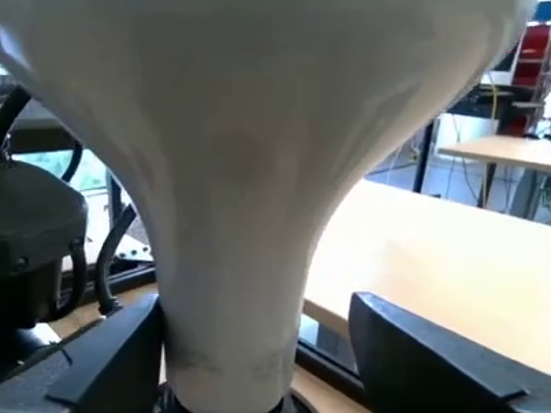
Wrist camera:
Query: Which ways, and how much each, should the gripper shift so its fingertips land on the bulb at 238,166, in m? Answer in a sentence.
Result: The arm brings its fingertips to the bulb at 238,166 by translating the gripper 0.007 metres to the left, 0.042 metres up and 0.031 metres back.
